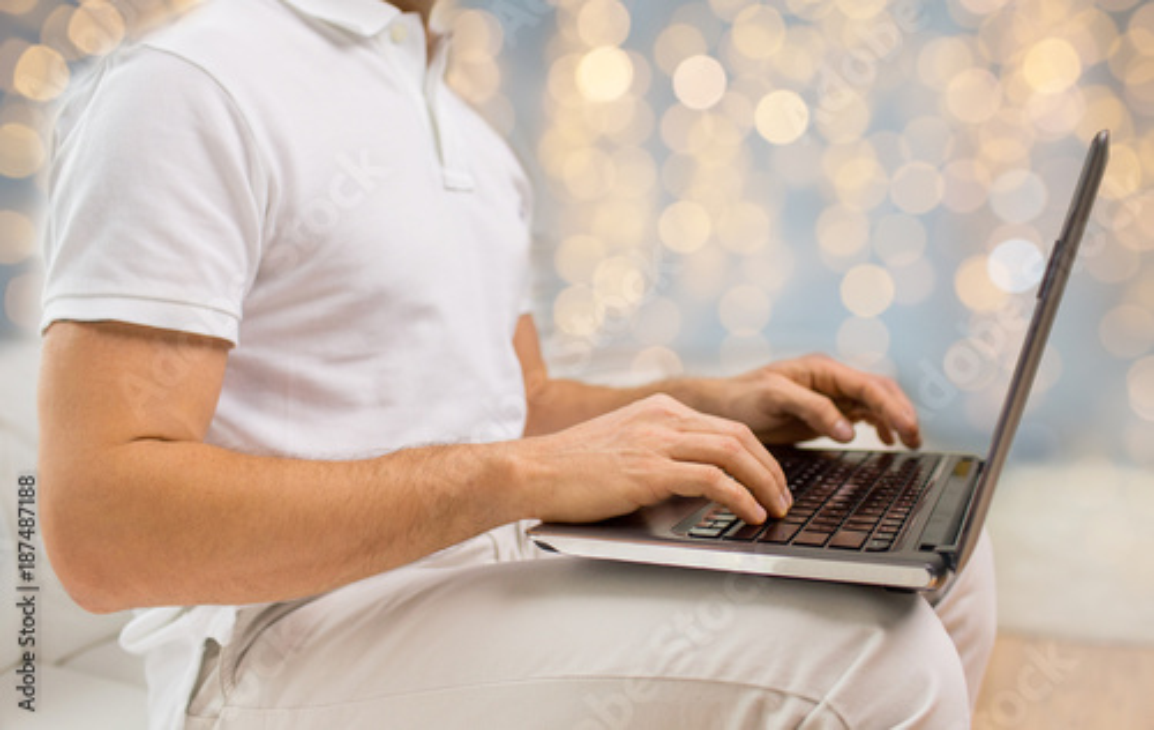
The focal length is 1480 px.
The depth at the laptop keyboard seen at 834,502 is 91.3 cm.
